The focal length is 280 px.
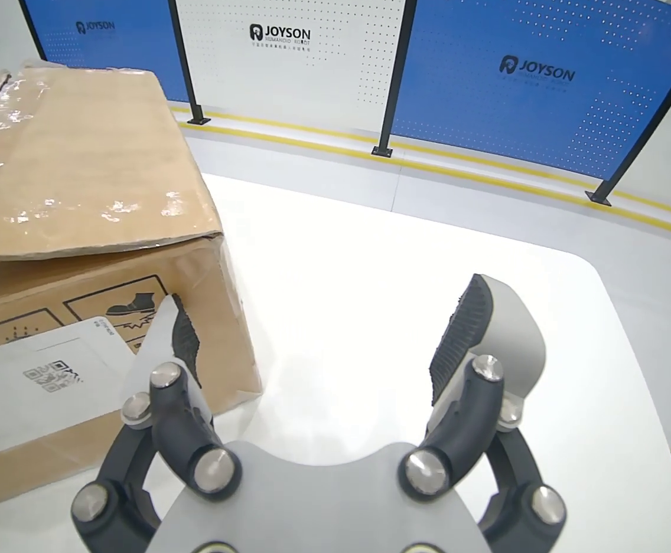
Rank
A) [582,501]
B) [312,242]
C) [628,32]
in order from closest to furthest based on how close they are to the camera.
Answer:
[582,501], [312,242], [628,32]

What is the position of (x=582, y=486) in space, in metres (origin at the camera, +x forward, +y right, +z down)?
(0.198, 0.179, 0.154)

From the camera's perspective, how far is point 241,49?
1781mm

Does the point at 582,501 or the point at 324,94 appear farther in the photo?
the point at 324,94

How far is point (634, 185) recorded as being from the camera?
5.453ft

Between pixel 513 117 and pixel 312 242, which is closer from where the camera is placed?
pixel 312 242

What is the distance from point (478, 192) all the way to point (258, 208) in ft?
5.484

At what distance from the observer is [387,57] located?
5.407 ft

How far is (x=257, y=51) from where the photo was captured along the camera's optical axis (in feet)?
5.812

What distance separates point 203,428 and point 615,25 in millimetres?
2213

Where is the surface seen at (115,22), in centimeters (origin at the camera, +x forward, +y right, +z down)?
(177.9, -157.0, -179.4)

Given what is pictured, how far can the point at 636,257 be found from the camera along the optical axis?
1373 mm

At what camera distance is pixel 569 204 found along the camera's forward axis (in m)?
1.672

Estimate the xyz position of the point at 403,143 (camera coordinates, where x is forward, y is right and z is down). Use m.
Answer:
(1.957, 0.480, -0.922)

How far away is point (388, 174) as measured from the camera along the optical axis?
1788 millimetres

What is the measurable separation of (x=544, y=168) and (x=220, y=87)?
7.712 ft

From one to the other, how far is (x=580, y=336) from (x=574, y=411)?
89mm

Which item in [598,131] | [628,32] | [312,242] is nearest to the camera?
[312,242]

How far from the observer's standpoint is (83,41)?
6.252 feet

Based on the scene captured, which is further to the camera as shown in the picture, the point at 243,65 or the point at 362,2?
the point at 243,65

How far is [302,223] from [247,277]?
10.9 cm

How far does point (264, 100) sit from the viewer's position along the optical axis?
201.9cm

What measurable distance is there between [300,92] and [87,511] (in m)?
2.303
